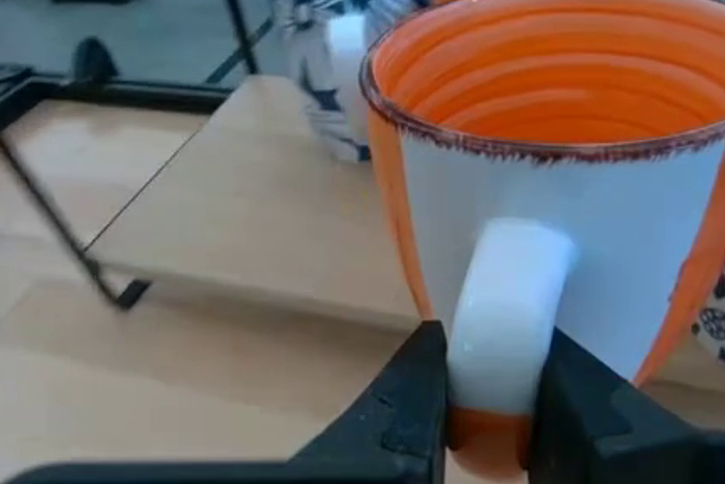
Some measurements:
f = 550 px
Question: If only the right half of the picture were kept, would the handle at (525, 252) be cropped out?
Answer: No.

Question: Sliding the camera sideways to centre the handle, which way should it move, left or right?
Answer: Right.

